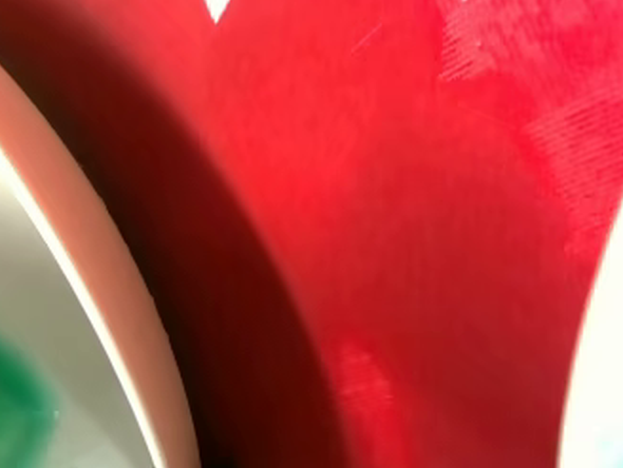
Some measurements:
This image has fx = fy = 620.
Looking at the spot at pixel (584, 269) and the spot at pixel (132, 440), the camera sits closer to the spot at pixel (584, 269).
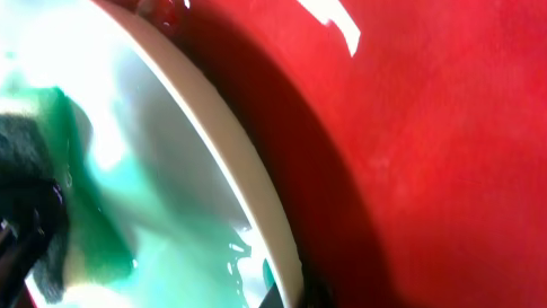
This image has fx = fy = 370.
Looking at the spot at pixel (102, 23) and the spot at pixel (299, 22), the camera sits closer to the spot at pixel (299, 22).
